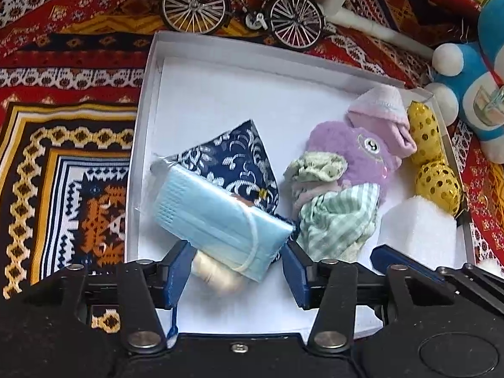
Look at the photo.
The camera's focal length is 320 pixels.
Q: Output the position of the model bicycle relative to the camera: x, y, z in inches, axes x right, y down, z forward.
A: (-1.7, -6.3, 10.8)
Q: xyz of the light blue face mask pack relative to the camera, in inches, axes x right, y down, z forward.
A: (-1.0, 0.8, 6.6)
